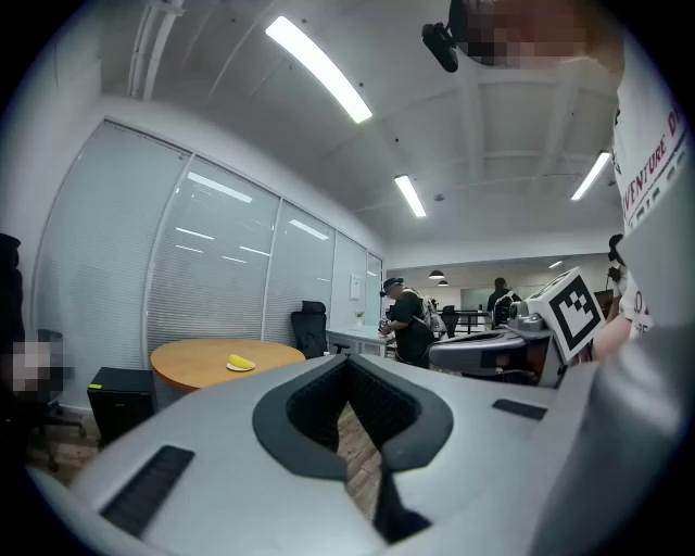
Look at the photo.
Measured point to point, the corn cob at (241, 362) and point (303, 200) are 2.10 meters apart.
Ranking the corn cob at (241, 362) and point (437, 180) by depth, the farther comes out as point (437, 180).
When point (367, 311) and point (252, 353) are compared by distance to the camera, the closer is point (252, 353).
